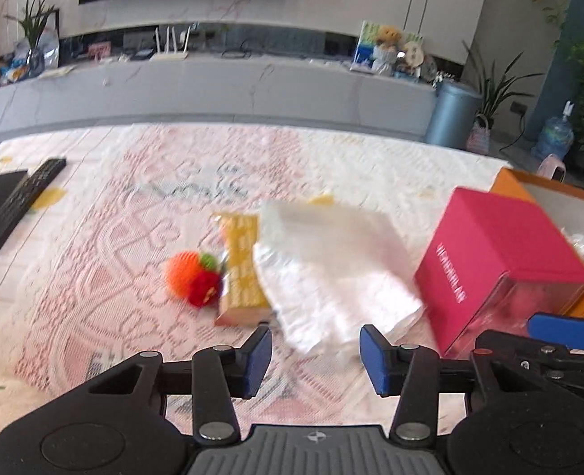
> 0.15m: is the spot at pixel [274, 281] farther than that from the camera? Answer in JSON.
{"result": true}
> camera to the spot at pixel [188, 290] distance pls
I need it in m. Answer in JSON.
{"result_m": 0.262}
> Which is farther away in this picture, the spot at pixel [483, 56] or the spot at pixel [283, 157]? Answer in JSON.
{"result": "spot at pixel [483, 56]"}
